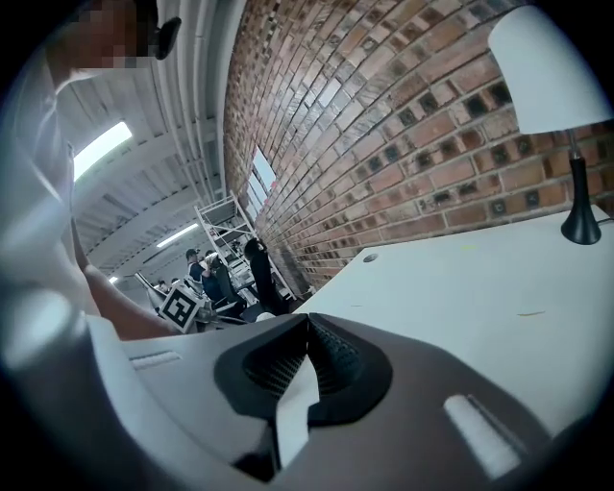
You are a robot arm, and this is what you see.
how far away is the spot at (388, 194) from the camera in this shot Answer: 428 millimeters.
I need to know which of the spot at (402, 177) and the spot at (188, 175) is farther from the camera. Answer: The spot at (188, 175).
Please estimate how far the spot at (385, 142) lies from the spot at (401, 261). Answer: 356 millimeters.
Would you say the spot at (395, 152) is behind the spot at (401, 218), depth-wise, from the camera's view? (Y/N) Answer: N.
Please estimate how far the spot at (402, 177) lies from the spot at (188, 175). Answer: 2737 millimeters.
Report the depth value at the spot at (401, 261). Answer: 376 millimeters.
